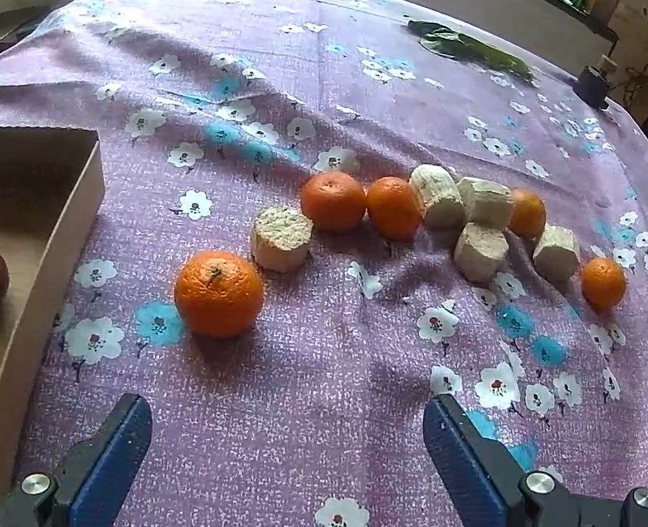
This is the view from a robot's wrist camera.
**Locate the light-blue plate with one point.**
No light-blue plate in this image

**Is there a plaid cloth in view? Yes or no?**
No

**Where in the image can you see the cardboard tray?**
x=78, y=219

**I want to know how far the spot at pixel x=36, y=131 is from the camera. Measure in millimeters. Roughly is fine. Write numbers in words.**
One hundred fifty-nine millimetres

